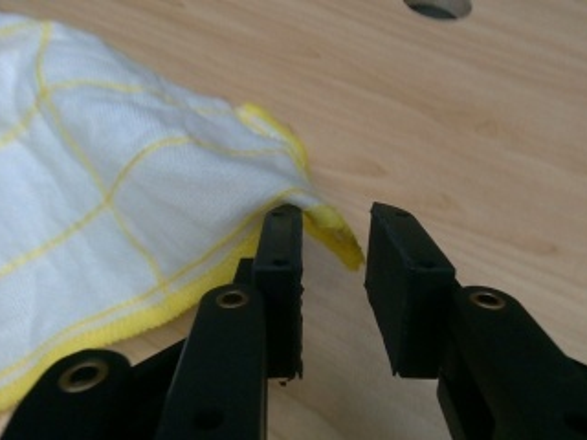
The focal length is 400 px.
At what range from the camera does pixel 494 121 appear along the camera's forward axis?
217mm

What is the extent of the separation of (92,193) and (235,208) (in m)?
0.061

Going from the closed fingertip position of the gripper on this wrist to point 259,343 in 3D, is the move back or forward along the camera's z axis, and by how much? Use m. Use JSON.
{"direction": "back", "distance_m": 0.053}

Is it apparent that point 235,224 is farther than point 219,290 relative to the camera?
Yes

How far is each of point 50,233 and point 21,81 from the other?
0.058m

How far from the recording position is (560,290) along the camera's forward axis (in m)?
0.166

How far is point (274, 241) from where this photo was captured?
0.085 meters

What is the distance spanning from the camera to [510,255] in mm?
173

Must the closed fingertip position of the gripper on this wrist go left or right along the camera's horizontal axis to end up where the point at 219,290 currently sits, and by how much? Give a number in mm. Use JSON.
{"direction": "left", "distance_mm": 23}

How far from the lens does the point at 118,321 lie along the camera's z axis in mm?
124

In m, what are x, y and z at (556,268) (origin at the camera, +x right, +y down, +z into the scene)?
(0.114, 0.021, 0.171)

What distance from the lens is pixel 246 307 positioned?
0.226 ft

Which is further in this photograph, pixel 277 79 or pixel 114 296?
pixel 277 79

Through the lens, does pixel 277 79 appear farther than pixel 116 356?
Yes

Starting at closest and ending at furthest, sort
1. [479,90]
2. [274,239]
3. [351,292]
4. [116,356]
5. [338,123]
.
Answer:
[116,356] < [274,239] < [351,292] < [338,123] < [479,90]

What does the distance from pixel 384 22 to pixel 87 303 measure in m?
0.241

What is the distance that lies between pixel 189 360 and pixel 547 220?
7.31 inches

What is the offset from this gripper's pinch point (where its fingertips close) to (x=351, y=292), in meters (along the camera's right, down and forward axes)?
(0.014, 0.023, 0.048)

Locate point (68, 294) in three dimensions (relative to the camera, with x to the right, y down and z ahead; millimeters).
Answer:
(-74, 24, 131)

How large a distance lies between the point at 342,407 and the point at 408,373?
6.8 cm

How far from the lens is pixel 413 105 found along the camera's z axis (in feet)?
0.724

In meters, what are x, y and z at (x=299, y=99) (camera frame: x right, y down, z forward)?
(0.003, -0.066, 0.218)

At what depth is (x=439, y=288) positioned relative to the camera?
7.4 centimetres

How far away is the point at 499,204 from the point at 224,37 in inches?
7.20

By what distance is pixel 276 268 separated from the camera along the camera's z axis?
7.5 centimetres

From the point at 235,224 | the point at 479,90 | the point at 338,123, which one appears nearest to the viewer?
the point at 235,224

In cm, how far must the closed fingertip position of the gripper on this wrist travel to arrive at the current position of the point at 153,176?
5.7
